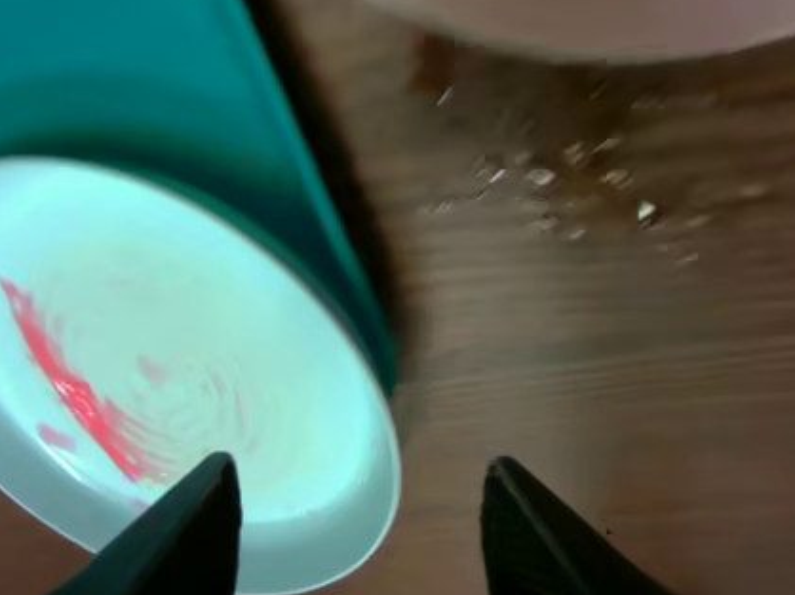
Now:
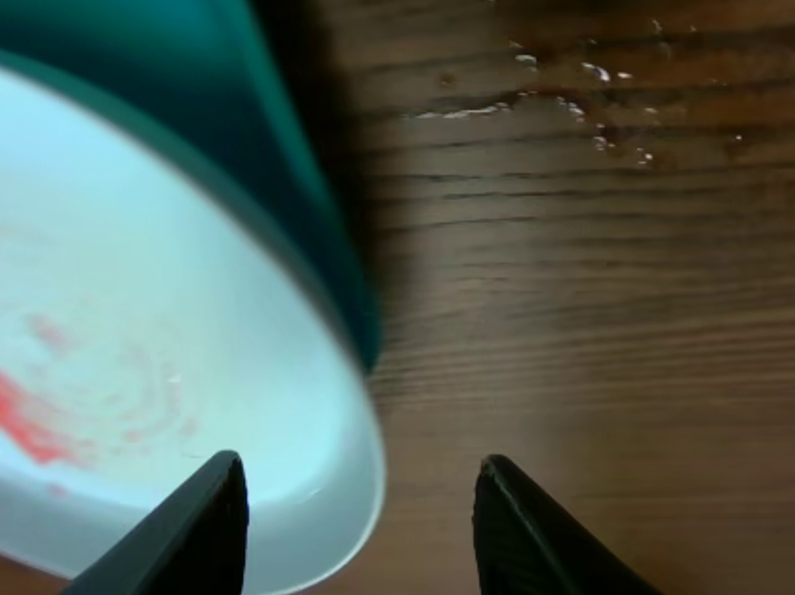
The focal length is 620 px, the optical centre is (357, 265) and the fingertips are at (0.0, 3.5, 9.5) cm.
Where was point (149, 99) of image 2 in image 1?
[231, 200]
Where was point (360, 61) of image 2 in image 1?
[375, 175]
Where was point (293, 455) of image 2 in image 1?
[332, 466]
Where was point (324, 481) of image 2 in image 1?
[355, 488]
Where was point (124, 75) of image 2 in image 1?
[215, 184]
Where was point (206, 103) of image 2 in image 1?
[268, 203]
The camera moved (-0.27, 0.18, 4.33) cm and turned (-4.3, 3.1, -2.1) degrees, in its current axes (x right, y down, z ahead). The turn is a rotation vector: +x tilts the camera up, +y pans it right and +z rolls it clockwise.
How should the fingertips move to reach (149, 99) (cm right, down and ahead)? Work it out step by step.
In image 1: (231, 200)
Lens distortion: small
Without the rotation = (231, 200) rotated by (4.3, -3.1, 2.1) degrees = (197, 146)
Disparity in x = 197 − 149 = 48 px
Pixels from centre = 197 − 357 = -160 px
Depth = (focal length × move right − pixels from centre × move ahead) ÷ disparity = (620 × (-0.27) − (-160) × 4.33) ÷ 48 = (-167.4 − (-692.8)) ÷ 48 = 525.4 ÷ 48 = 10.9 cm
Right of the camera = (x − centre x) × depth ÷ focal length = (149 − 357) × 10.9 ÷ 620 = -3.7 cm
Down from the camera = (y − centre y) × depth ÷ focal length = (99 − 265) × 10.9 ÷ 620 = -2.9 cm
From the fingertips = (right, down, depth) − fingertips = (-3.7, -2.9, 10.9) − (0.0, 3.5, 9.5) = (-3.7, -6.4, 1.4) cm
Between the fingers? no
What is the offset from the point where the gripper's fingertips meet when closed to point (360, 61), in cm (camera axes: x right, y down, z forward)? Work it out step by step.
In image 1: (375, 175)
Lens distortion: small
Without the rotation = (375, 175) rotated by (4.3, -3.1, 2.1) degrees = (346, 127)
Disparity in y = 127 − 61 = 66 px
Pixels from centre = 127 − 265 = -138 px
Depth = (focal length × move down − pixels from centre × move ahead) ÷ disparity = (620 × 0.18 − (-138) × 4.33) ÷ 66 = (111.6 − (-597.54)) ÷ 66 = 709.14 ÷ 66 = 10.7 cm
Right of the camera = (x − centre x) × depth ÷ focal length = (360 − 357) × 10.7 ÷ 620 = 0.1 cm
Down from the camera = (y − centre y) × depth ÷ focal length = (61 − 265) × 10.7 ÷ 620 = -3.5 cm
From the fingertips = (right, down, depth) − fingertips = (0.1, -3.5, 10.7) − (0.0, 3.5, 9.5) = (0.1, -7.0, 1.2) cm
Between the fingers? no
